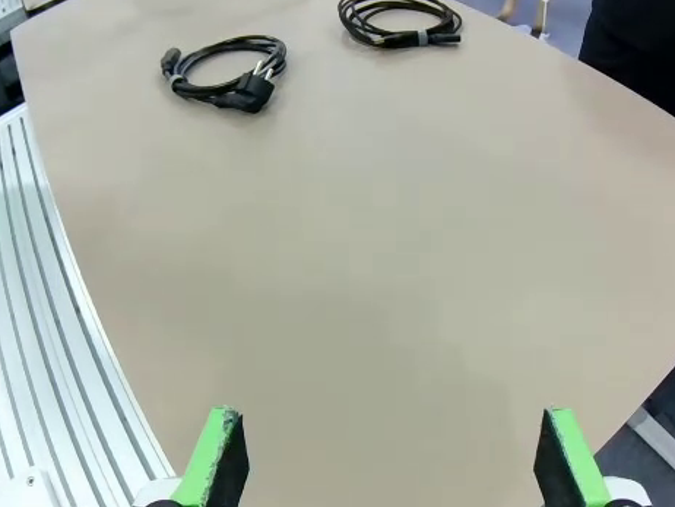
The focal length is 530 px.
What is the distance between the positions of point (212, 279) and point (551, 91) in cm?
41.0

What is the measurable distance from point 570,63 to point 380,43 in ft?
0.764

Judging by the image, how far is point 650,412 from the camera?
1132mm

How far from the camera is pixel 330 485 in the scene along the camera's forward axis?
0.288 m

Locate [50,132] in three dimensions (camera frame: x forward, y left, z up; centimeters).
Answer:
(58.1, 35.9, 15.5)

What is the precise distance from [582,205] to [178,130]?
0.407 meters

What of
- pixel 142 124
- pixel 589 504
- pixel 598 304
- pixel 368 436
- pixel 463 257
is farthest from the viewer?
pixel 142 124

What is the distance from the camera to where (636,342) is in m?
0.327

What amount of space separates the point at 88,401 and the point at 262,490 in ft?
0.996

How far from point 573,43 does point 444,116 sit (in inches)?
93.86

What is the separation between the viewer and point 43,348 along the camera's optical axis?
21.66 inches

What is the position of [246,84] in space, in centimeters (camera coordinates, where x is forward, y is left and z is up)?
(52.6, 9.6, 17.7)

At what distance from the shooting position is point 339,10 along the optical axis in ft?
2.106

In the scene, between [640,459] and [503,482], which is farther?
[640,459]

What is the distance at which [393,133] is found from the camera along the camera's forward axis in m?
0.497

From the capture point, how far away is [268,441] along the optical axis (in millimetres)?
310

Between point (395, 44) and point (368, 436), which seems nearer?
point (368, 436)

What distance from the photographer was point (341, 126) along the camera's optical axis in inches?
20.11

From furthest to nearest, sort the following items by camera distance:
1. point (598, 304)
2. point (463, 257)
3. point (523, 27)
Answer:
1. point (523, 27)
2. point (463, 257)
3. point (598, 304)

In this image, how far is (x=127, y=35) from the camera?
28.99 inches

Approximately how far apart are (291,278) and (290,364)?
0.073 metres

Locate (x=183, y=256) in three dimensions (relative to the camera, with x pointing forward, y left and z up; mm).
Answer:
(419, 126, -1)

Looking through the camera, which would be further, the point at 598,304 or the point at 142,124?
the point at 142,124
